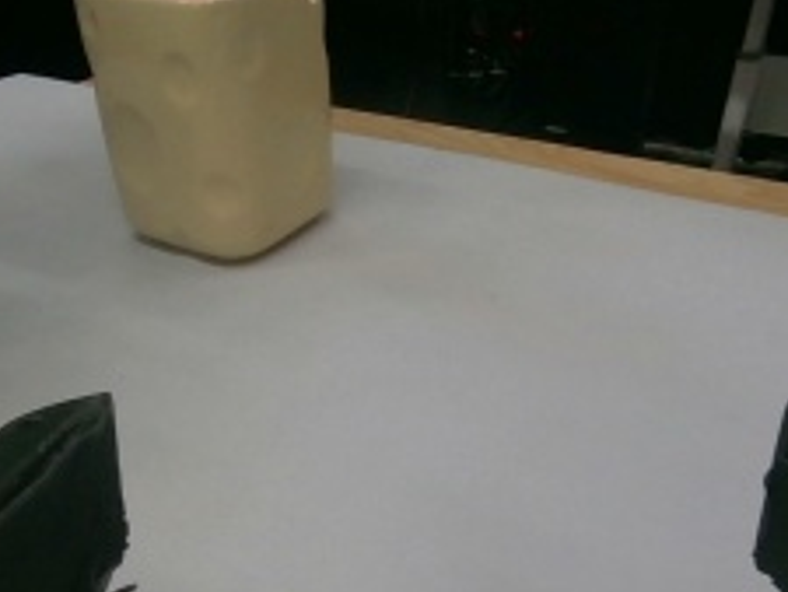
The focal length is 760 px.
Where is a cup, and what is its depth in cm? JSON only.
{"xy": [218, 117], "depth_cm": 29.8}
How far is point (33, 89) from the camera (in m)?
0.569
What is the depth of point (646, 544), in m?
0.207
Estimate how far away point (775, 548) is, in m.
0.088
